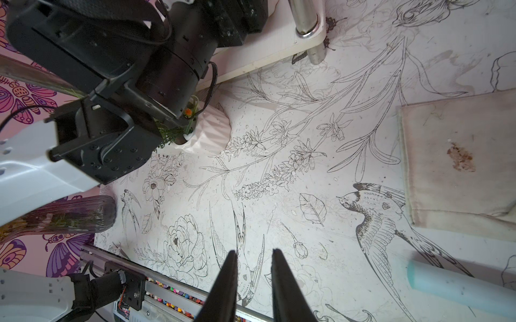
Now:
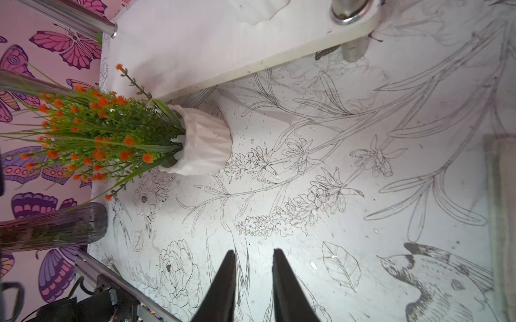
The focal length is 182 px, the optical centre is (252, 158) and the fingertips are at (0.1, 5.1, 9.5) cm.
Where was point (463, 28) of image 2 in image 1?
[381, 41]
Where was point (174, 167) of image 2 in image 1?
[186, 144]
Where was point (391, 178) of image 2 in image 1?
[343, 141]
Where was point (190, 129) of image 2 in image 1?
[200, 114]
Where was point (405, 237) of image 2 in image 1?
[353, 180]
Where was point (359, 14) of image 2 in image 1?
[312, 31]
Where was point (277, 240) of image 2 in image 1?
[266, 199]
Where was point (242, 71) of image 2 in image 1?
[239, 71]
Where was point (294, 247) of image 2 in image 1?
[279, 202]
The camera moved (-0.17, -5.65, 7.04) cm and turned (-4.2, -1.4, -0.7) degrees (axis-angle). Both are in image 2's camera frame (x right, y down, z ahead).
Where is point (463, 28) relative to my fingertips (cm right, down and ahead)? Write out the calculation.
Same point in image 1: (381, 41)
Lens distortion: small
With the camera's turn undone = (381, 41) rotated by (4.2, 1.4, 0.7) degrees = (397, 20)
Disparity in x = 397 - 463 = -66 px
Pixels from centre = 397 - 252 = 145 px
Depth = (focal length * move right - pixels from centre * move ahead) / disparity = (182 * (-0.17) - 145 * 7.04) / (-66) = (-30.94 - 1020.8) / (-66) = -1051.74 / (-66) = 15.9 cm
Right of the camera ≈ 18.6 cm
Down from the camera ≈ -10.6 cm
Offset = (right, down, depth) - fingertips = (18.6, -10.6, 15.9) - (0.1, 5.1, 9.5) = (18.5, -15.7, 6.4) cm
Between the fingers? no
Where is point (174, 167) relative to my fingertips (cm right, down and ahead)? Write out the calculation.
Same point in image 1: (186, 144)
Lens distortion: small
With the camera's turn undone = (186, 144) rotated by (4.2, 1.4, 0.7) degrees = (191, 130)
Disparity in y = 130 - 167 = -37 px
Pixels from centre = 130 - 158 = -28 px
Depth = (focal length * move down - pixels from centre * move ahead) / disparity = (182 * (-5.65) - (-28) * 7.04) / (-37) = (-1028.3 - (-197.12)) / (-37) = -831.18 / (-37) = 22.5 cm
Right of the camera = (x - centre x) * depth / focal length = (174 - 252) * 22.5 / 182 = -9.6 cm
Down from the camera = (y - centre y) * depth / focal length = (167 - 158) * 22.5 / 182 = 1.1 cm
Offset = (right, down, depth) - fingertips = (-9.6, 1.1, 22.5) - (0.1, 5.1, 9.5) = (-9.7, -4.0, 13.0) cm
Between the fingers? no
